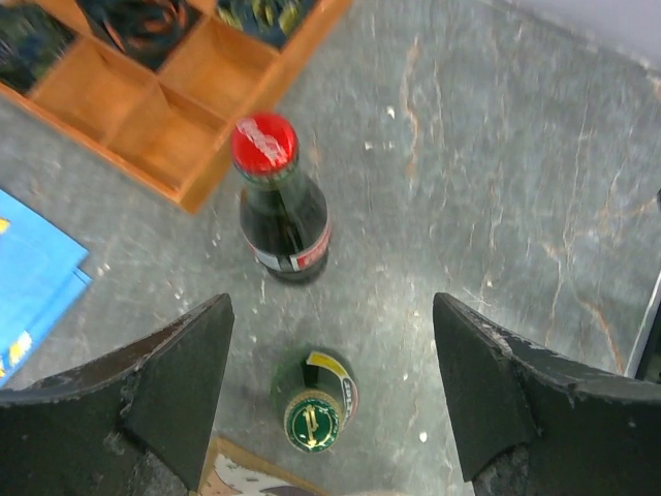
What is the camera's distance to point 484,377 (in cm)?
9.5

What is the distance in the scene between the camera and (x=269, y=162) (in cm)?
15.7

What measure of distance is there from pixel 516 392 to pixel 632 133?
0.49 metres

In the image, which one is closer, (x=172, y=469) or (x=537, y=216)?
(x=172, y=469)

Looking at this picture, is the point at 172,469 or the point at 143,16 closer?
the point at 172,469

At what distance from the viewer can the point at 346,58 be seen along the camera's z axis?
443 millimetres

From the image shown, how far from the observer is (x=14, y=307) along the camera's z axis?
1.203 ft

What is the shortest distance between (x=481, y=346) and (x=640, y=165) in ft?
1.51

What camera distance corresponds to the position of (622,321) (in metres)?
0.40

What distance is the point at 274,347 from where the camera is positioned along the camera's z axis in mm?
377

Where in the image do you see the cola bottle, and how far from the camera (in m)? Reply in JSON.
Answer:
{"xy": [283, 222], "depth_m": 0.212}

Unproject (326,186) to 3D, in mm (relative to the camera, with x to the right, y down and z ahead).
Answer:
(-10, -62, 411)

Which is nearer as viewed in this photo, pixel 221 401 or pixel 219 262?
pixel 221 401

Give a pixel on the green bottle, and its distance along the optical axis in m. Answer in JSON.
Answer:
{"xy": [314, 405], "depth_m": 0.192}

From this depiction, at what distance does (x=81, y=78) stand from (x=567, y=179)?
1.674 ft

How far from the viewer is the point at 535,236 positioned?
410 millimetres

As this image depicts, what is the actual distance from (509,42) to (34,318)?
570 millimetres

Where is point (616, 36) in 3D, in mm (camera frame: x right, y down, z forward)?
(328, -247, 469)

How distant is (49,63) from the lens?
37.5 cm
